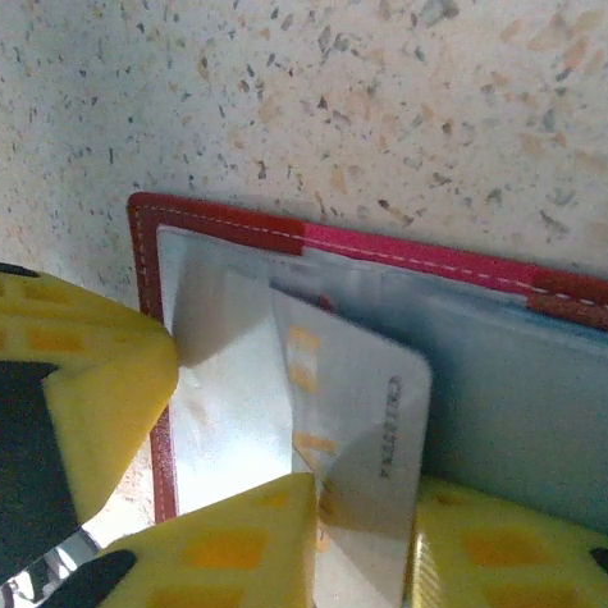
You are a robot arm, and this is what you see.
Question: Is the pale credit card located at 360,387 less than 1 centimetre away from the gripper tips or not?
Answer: No.

